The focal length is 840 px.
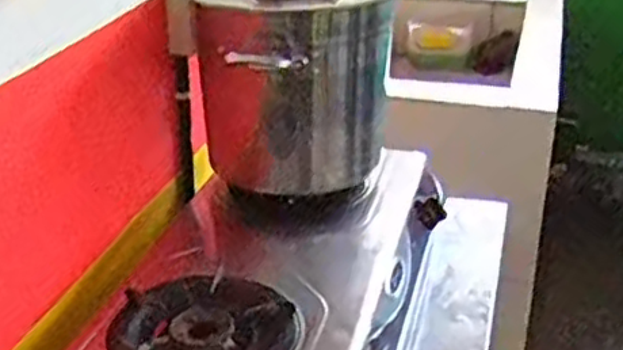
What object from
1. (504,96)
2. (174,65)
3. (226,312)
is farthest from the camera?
(504,96)

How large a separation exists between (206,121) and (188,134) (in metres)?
0.081

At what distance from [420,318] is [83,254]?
582 mm

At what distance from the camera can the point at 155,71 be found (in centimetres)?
127.2

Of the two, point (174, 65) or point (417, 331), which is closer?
point (417, 331)

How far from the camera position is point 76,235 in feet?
4.494

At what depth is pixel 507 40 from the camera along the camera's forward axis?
2.180 metres

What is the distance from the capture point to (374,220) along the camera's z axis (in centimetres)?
125.5

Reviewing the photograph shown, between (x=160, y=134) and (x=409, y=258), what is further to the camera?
(x=160, y=134)

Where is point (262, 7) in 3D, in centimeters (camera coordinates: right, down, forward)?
(-6.7, -22.7, 114.2)

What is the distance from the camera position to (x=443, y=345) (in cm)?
109.5

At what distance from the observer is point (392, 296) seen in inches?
42.67

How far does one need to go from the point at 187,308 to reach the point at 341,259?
29.0 centimetres

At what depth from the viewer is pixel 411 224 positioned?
4.062 ft

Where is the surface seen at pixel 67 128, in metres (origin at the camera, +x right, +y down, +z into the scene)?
(-0.380, -0.073, 1.291)

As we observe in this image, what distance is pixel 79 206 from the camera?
4.432 feet

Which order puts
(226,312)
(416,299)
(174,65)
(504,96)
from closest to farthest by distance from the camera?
1. (226,312)
2. (416,299)
3. (174,65)
4. (504,96)

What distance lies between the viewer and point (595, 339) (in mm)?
2143

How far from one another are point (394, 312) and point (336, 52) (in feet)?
1.190

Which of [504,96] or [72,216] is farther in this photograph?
[504,96]

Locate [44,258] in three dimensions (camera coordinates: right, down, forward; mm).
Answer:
(-437, 136, 1351)

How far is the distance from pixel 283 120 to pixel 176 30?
0.214 m

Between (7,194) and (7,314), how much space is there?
0.196 m
